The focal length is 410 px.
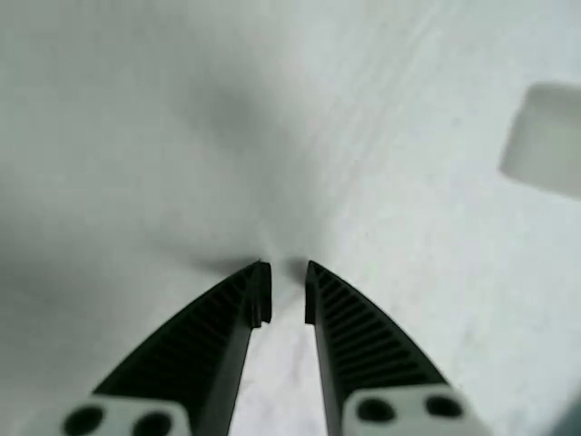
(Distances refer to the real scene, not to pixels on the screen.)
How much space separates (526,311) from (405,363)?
4.54 inches

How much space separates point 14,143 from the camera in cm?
13.7

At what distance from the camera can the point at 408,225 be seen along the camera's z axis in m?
0.160

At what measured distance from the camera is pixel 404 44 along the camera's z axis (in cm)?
13.9

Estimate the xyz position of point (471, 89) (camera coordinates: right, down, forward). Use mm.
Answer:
(64, -45, 146)

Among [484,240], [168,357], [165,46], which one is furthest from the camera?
[484,240]

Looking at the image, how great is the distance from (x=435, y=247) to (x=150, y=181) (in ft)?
0.363

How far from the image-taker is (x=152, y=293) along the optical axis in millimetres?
154

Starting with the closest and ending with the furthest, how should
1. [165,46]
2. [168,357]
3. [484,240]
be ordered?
[168,357], [165,46], [484,240]

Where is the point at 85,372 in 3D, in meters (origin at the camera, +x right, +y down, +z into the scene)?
(-0.081, 0.061, 0.163)

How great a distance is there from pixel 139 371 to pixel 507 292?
14.8 cm

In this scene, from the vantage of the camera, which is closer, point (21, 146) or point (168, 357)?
point (168, 357)

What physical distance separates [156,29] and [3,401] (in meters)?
0.156

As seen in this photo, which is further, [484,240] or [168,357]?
[484,240]

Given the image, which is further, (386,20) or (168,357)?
(386,20)

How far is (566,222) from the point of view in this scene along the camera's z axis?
164 millimetres

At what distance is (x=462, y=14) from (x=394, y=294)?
10.5cm

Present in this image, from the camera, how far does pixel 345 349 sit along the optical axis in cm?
9.4

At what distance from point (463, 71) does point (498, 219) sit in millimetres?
59

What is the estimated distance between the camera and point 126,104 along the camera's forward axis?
134 mm

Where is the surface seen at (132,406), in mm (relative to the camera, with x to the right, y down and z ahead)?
(-28, 34, 73)

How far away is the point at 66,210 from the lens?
0.142 m

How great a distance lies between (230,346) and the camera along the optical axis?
3.89 inches
